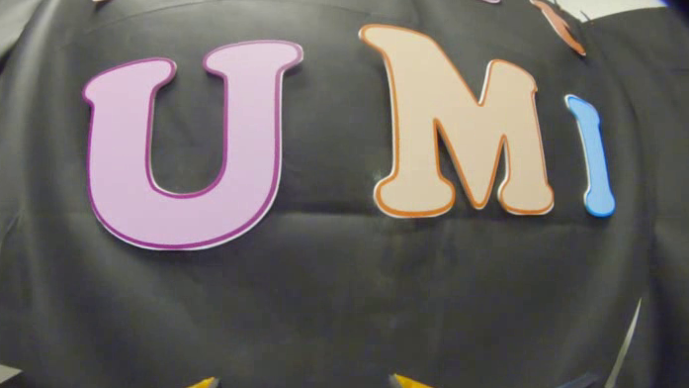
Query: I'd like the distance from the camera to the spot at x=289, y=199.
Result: about 35.3 centimetres
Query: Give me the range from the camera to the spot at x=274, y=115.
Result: about 35.9 centimetres
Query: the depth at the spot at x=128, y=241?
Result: about 32.0 centimetres
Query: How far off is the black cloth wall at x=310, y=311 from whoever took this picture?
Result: about 34.4 centimetres
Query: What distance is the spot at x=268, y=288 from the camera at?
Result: about 33.9 centimetres
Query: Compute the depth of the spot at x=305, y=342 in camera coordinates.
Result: about 33.8 centimetres
